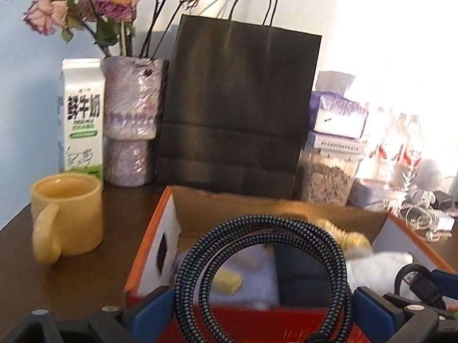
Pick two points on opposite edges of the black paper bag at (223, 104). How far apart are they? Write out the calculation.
Actual size ≈ 25.5 cm
Endpoints: (165, 96), (308, 118)
Size in the image = √((308 − 165)² + (118 − 96)²) = 145 px
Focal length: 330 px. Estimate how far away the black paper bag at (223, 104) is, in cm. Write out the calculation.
Distance = focal length × actual size / size in the image = 330 × 25.5 / 145 = 58.0 cm
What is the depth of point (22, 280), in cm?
28.6
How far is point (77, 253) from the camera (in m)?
0.353
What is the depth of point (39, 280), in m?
0.294
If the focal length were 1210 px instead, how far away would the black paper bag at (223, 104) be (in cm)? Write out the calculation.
Distance = focal length × actual size / size in the image = 1210 × 25.5 / 145 = 212.8 cm
